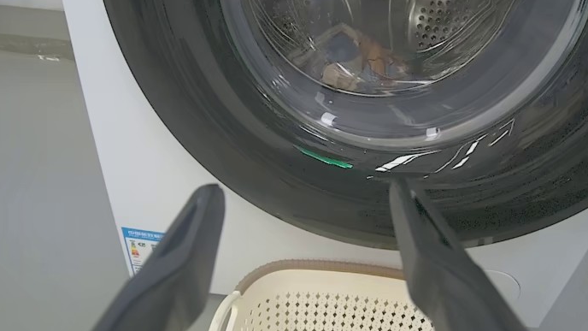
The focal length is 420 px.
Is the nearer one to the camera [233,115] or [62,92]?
[233,115]

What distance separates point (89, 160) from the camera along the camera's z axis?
82.0cm

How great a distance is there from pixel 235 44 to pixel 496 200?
0.278 meters

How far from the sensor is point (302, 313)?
52.7 cm

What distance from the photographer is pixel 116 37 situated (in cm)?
34.7

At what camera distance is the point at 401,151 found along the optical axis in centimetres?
39.8

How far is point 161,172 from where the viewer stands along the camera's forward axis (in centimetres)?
46.7

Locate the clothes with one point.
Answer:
(364, 58)

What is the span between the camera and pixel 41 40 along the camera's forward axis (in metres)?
1.087

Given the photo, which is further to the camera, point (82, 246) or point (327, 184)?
point (82, 246)

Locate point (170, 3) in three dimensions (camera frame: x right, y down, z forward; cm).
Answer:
(-10.2, -13.2, 33.5)

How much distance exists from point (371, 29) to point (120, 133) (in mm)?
278

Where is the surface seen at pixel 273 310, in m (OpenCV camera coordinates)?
(-0.024, 0.170, 0.514)

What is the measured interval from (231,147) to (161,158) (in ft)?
0.317

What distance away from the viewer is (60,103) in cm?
98.4

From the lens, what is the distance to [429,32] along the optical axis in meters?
0.360

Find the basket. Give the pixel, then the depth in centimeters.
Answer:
[302,268], 49.5 centimeters

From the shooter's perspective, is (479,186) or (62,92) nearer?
(479,186)

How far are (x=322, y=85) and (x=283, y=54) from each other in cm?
4.9
